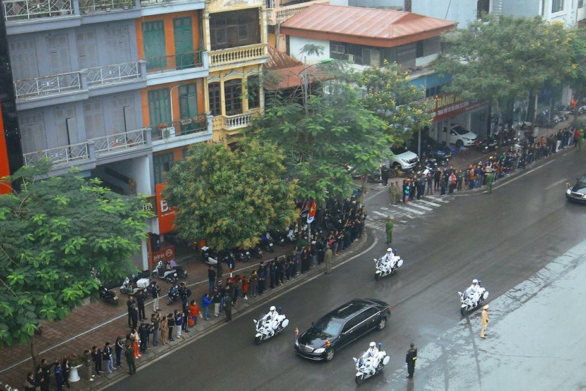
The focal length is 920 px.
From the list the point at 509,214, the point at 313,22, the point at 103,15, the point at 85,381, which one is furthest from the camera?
the point at 313,22

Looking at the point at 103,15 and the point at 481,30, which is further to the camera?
the point at 481,30

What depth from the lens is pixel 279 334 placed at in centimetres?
3467

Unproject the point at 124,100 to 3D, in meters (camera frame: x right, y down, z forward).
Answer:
(-7.04, -3.90, 39.27)

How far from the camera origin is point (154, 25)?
131 ft

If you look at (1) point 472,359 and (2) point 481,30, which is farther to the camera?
(2) point 481,30

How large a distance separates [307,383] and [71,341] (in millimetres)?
9390

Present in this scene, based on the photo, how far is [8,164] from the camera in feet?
114

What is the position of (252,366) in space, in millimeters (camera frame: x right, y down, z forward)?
(-1434, 6031, 32332)

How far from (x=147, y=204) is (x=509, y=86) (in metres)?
25.3

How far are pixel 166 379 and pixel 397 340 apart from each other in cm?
864

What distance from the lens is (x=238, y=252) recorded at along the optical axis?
41.4m

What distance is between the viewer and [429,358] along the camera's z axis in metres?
32.7

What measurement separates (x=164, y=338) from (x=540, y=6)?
3943 cm

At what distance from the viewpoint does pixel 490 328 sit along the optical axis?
34716 mm

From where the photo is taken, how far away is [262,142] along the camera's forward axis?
128ft

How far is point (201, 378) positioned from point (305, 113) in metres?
14.3

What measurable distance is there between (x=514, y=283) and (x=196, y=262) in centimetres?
1400

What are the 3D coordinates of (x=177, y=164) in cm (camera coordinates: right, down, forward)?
(-472, -123, 3837)

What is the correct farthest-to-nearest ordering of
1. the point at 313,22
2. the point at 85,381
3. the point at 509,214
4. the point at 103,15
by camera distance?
1. the point at 313,22
2. the point at 509,214
3. the point at 103,15
4. the point at 85,381

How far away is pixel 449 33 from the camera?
2176 inches

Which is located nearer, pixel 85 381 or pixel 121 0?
pixel 85 381

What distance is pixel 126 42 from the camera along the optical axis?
38.9 meters
